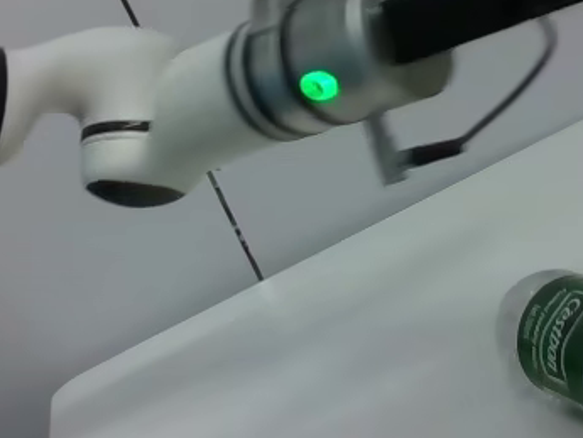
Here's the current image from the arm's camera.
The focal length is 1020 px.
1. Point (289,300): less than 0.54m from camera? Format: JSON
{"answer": false}
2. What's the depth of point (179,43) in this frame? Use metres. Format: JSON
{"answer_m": 0.830}
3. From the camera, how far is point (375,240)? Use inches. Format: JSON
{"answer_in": 33.4}
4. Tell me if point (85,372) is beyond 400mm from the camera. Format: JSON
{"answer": true}
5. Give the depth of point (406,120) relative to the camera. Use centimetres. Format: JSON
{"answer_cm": 88.3}
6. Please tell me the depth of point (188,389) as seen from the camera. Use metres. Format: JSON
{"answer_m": 0.720}
